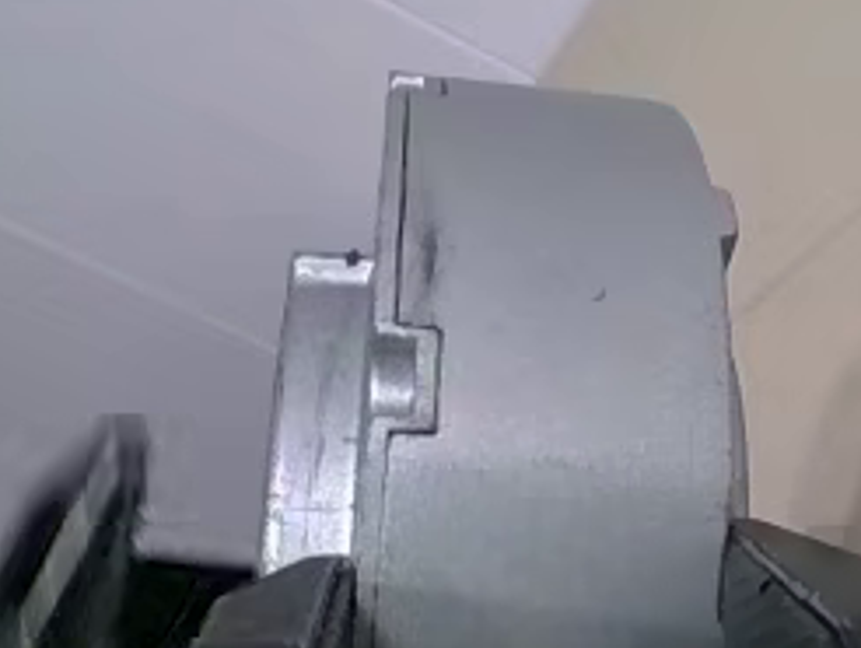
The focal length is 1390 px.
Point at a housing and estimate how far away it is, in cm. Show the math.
Location: (551, 576)
Edges: (357, 566), (720, 594)
Span in pixels = √((720 - 357)² + (594 - 566)²) = 364 px
Actual span ≈ 2.5 cm
Depth = focal length · actual span / span in pixels = 1390 · 2.5 / 364 = 9.5 cm
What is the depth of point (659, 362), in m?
0.101
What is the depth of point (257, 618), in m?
0.083
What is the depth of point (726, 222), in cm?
11.2
